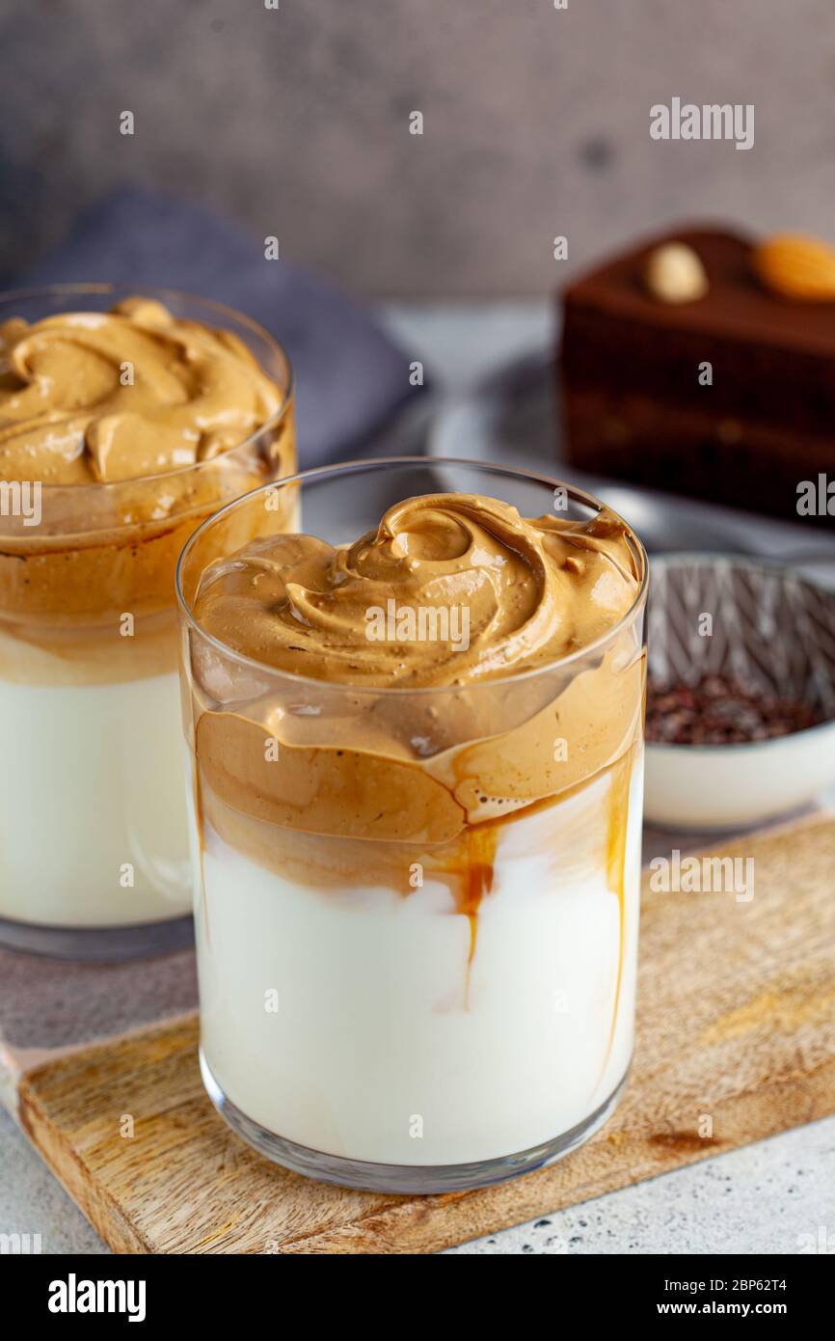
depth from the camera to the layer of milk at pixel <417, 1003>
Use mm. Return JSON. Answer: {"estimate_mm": 402}
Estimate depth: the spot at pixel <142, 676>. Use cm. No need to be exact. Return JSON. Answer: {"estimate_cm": 45}
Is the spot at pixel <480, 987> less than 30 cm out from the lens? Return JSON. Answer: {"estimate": false}
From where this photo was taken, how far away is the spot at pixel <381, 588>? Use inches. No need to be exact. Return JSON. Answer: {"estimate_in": 16}
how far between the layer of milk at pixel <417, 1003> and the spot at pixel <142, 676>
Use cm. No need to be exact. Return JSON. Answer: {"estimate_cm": 9}
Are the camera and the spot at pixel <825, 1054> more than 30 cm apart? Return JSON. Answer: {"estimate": true}
